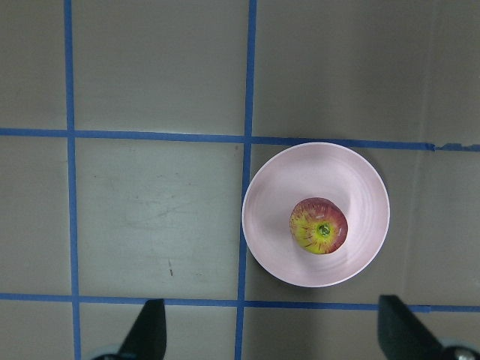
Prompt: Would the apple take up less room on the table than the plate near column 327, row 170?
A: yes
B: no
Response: A

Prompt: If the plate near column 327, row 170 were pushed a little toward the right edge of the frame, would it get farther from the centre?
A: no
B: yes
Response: B

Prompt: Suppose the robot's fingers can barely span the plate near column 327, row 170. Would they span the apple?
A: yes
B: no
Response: A

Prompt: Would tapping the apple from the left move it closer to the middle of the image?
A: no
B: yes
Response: A

